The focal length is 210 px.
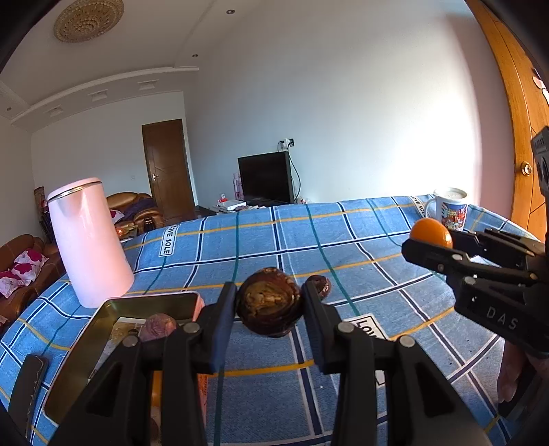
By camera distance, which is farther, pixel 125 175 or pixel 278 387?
pixel 125 175

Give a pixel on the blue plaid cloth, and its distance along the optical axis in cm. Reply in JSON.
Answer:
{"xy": [359, 247], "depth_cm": 37.1}

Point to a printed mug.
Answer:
[450,208]

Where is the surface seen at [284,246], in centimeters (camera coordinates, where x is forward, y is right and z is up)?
(39.5, 3.1, -2.3)

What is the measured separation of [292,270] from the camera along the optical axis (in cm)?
33.3

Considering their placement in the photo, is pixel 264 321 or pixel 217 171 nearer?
pixel 264 321

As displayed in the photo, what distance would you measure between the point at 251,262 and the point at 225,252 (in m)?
0.062

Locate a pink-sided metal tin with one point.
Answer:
[82,357]

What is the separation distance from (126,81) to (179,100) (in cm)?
142.0

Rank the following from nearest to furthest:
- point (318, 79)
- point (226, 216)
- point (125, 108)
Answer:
point (226, 216), point (318, 79), point (125, 108)

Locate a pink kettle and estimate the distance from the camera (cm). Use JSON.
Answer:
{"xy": [90, 240], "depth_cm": 25.2}

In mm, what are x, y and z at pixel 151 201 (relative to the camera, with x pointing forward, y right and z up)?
(3152, -1988, 561)

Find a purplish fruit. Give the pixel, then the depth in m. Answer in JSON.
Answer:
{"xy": [160, 327], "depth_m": 0.170}

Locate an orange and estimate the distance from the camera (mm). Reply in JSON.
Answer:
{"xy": [430, 232], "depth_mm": 121}

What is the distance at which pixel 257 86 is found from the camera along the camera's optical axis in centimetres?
176.4

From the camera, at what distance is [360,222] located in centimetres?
42.6

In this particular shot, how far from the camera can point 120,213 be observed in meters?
2.745

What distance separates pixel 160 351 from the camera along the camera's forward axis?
6.6 centimetres

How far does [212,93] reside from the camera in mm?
2527

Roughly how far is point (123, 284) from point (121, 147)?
13.607 ft

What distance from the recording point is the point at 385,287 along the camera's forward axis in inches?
9.96

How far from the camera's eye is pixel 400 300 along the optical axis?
22.2cm

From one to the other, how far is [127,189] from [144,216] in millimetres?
1134
